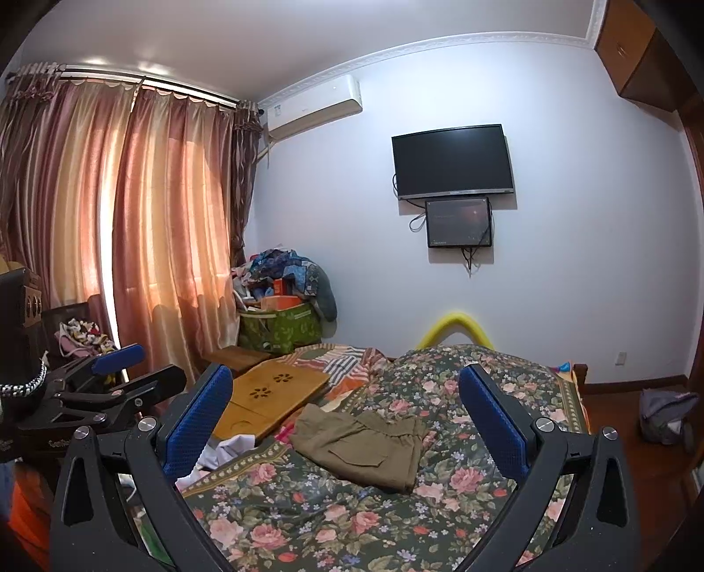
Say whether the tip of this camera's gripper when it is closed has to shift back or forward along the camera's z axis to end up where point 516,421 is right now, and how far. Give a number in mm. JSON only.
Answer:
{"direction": "back", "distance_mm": 56}

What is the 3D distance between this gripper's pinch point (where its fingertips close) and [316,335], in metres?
1.969

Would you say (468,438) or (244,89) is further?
(244,89)

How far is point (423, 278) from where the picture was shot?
171.1 cm

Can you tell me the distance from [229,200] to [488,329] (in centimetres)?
219.5

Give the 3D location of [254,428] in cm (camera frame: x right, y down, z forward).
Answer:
(-27.1, 41.1, 71.7)

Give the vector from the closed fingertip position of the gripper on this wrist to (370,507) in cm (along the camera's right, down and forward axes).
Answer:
(4.4, 33.1, 22.6)

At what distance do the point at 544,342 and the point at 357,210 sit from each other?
1561mm

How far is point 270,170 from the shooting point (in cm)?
221.1

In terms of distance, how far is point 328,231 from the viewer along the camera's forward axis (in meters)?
2.004

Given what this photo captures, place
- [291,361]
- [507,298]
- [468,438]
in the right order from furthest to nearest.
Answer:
[507,298] → [291,361] → [468,438]

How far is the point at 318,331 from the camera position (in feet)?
6.846

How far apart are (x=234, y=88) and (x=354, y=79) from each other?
1091 mm

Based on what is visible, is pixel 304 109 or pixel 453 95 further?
pixel 304 109

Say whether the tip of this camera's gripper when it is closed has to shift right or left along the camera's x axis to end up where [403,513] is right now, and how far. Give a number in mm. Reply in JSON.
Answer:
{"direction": "right", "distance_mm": 94}

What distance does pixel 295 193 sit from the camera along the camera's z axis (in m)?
2.107

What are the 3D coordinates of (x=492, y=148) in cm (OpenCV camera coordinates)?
(88.4, -85.4, 127.7)

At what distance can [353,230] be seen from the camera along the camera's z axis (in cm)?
190.3

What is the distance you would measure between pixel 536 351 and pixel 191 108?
3157 millimetres

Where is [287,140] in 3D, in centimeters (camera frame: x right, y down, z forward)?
(-49.0, -132.8, 207.3)

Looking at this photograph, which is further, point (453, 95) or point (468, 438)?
point (453, 95)

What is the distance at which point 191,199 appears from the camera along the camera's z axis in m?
1.713

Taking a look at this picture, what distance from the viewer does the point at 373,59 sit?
5.067 ft

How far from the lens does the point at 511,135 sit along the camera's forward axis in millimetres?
1248

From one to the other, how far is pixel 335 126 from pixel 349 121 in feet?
0.419

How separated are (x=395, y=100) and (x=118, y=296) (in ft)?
7.461

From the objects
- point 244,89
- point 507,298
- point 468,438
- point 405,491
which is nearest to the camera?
point 405,491
